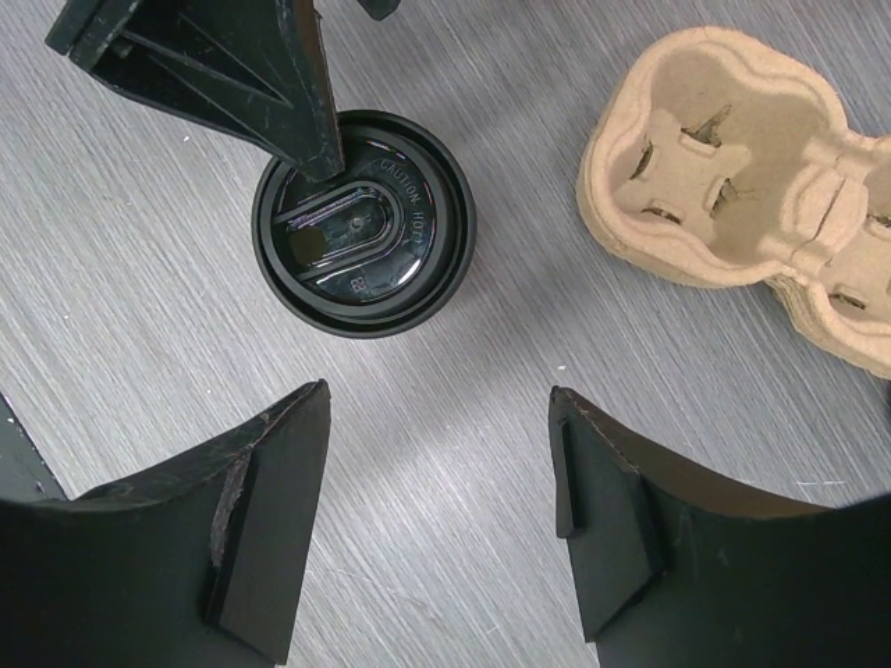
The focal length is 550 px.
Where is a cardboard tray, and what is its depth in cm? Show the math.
Pixel: (724, 125)
Edges: (727, 287), (823, 78)
Span in pixels = sqrt((823 - 727)**2 + (287 - 78)**2) = 230 px
Physical span ~ 10.1 cm
Depth = focal length * physical span / span in pixels = 550 * 10.1 / 230 = 24.2 cm
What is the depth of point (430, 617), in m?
0.322
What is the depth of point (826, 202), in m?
0.241
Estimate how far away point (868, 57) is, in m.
0.300
